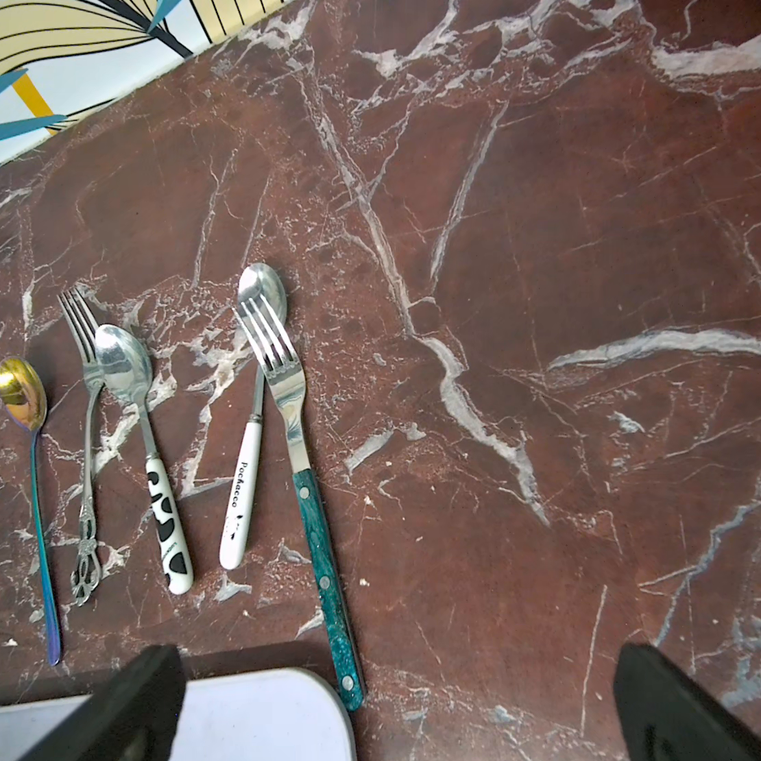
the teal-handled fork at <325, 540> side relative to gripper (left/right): left
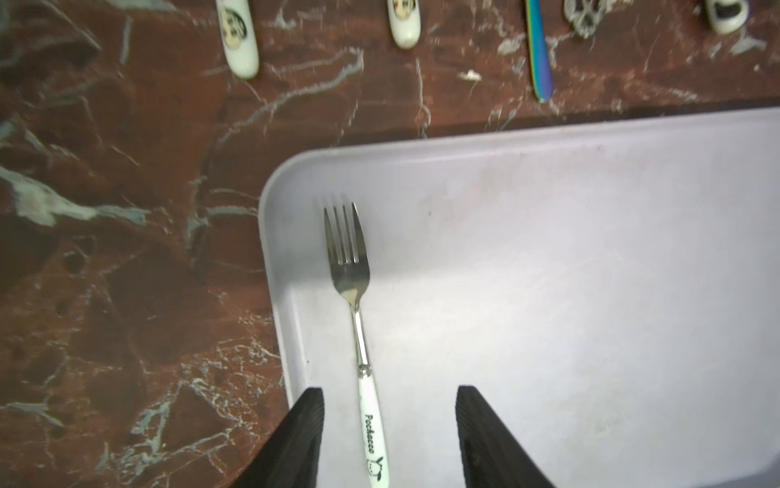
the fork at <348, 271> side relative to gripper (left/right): left
